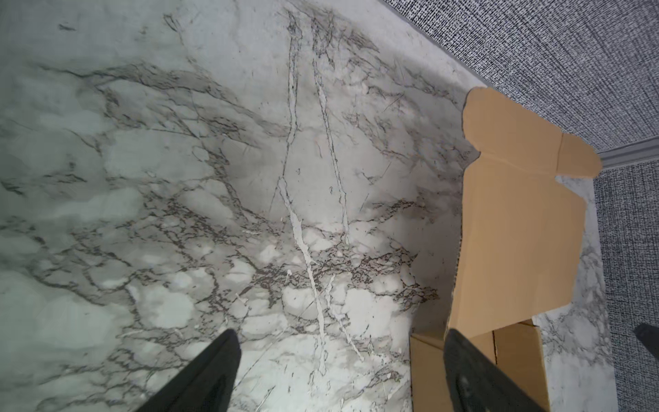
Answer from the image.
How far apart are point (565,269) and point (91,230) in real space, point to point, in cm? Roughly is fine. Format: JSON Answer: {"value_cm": 41}
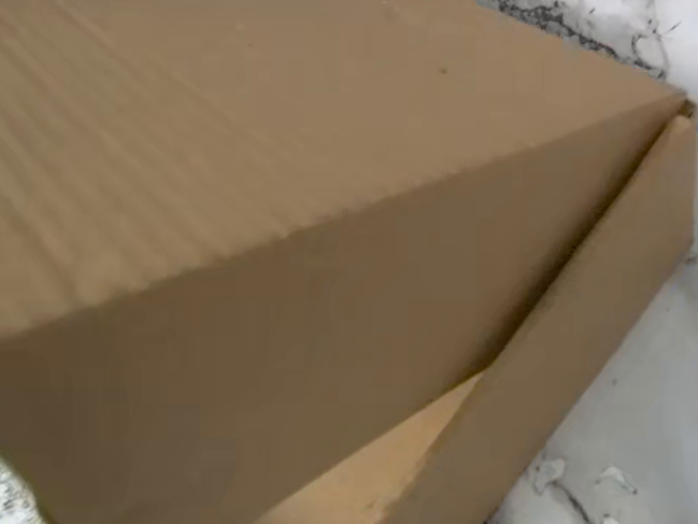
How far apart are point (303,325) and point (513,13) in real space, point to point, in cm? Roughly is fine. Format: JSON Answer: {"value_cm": 19}
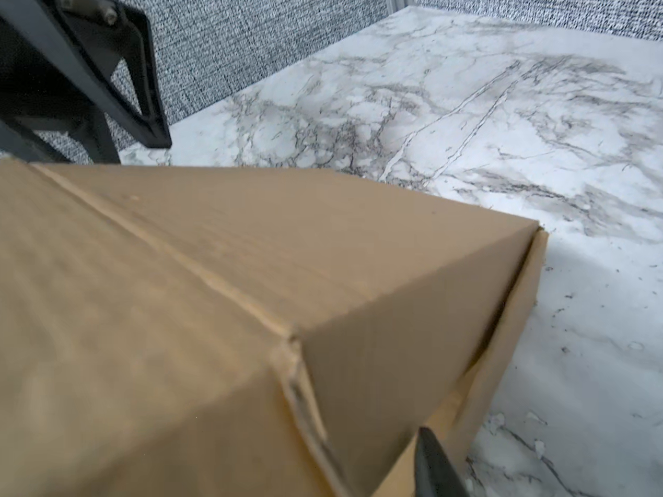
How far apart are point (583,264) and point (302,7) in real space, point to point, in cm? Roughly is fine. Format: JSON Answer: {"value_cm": 66}
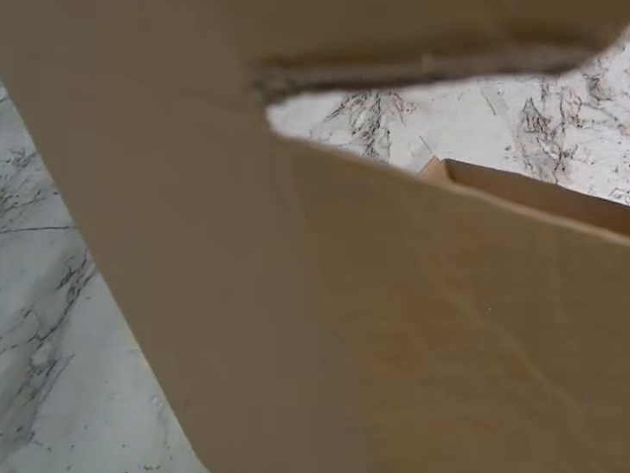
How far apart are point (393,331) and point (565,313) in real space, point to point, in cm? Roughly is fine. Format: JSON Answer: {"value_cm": 3}
